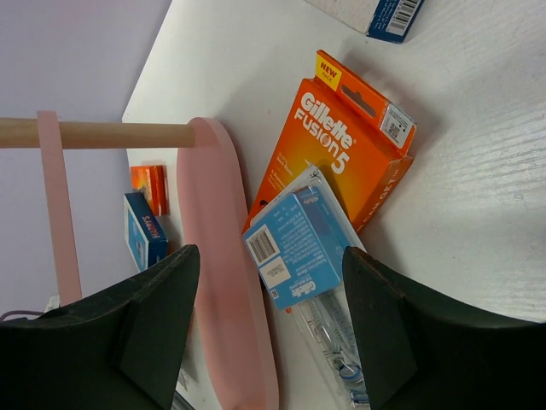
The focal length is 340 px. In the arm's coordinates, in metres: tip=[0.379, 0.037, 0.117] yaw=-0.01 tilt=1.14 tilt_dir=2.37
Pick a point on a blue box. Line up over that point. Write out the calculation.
Blue box: pixel (296, 245)
Spot straight below the gripper: (419, 216)
Error right in the image ~ -0.061 m
Error up in the image ~ -0.028 m
Image right, in the arm's axes = (cos(yaw), sin(yaw)) = (cos(-0.01), sin(-0.01)) = (1.000, -0.010)
Image up, in the arm's axes = (-sin(yaw), cos(yaw)) = (0.010, 1.000)
Move = error right * image right + error up * image up = -0.061 * (1.000, -0.010) + (-0.028) * (0.010, 1.000) = (-0.061, -0.027) m
New position = tip + move = (0.379, 0.037) + (-0.061, -0.027) = (0.318, 0.010) m
Length of the move = sqrt((-0.061)**2 + (-0.027)**2) = 0.067 m
Lined up to begin with (within 0.02 m)? 0.067 >= 0.02, so no
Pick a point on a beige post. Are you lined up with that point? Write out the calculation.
Beige post: pixel (18, 131)
Spot straight below the gripper: (419, 216)
Error right in the image ~ -0.295 m
Error up in the image ~ 0.053 m
Image right, in the arm's axes = (cos(yaw), sin(yaw)) = (cos(-0.01), sin(-0.01)) = (1.000, -0.010)
Image up, in the arm's axes = (-sin(yaw), cos(yaw)) = (0.010, 1.000)
Move = error right * image right + error up * image up = -0.295 * (1.000, -0.010) + 0.053 * (0.010, 1.000) = (-0.294, 0.056) m
New position = tip + move = (0.379, 0.037) + (-0.294, 0.056) = (0.085, 0.093) m
Length of the move = sqrt((-0.294)**2 + 0.056**2) = 0.299 m
Lined up (within 0.02 m)? 0.299 >= 0.02, so no
